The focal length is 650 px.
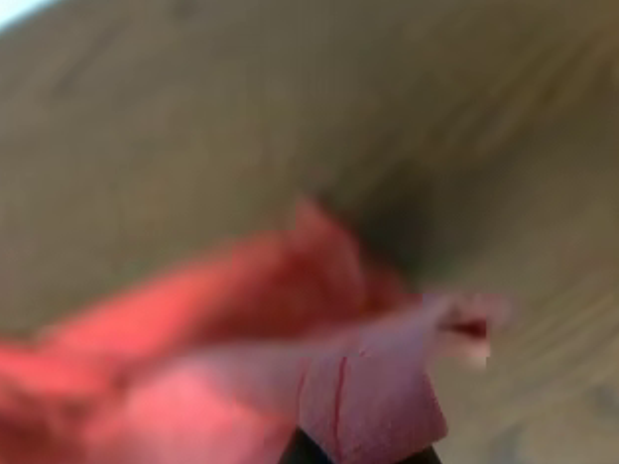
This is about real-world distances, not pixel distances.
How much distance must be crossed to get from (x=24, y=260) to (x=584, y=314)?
44.8 centimetres

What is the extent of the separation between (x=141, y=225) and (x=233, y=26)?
0.192 metres

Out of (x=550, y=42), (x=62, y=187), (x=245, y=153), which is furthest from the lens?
(x=62, y=187)

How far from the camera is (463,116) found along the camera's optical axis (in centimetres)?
48.3

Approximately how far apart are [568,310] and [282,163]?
0.792 ft

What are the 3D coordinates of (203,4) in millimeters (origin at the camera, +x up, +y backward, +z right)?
(208, -587, -96)

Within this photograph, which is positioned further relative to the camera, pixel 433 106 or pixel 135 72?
pixel 135 72

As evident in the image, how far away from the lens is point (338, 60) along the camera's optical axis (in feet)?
1.737

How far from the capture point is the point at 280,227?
19.75 inches

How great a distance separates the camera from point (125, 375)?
19.83 inches

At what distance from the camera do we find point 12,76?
2.062ft

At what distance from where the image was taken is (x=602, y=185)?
437 millimetres

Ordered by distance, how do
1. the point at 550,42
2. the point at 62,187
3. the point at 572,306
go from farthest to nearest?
1. the point at 62,187
2. the point at 550,42
3. the point at 572,306

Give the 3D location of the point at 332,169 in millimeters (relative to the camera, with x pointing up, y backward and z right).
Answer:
(49, -503, 19)

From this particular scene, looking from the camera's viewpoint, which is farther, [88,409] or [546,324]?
[88,409]

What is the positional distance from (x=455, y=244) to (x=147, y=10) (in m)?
0.365

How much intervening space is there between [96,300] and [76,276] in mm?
30

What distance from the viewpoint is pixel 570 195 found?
442 mm

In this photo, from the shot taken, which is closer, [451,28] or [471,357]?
[471,357]

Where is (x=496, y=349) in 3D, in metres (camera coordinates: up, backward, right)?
(-0.079, -0.429, 0.127)

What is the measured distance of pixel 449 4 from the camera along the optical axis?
0.514 metres

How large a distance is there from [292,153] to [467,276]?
0.170 metres

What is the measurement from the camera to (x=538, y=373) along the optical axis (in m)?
0.417
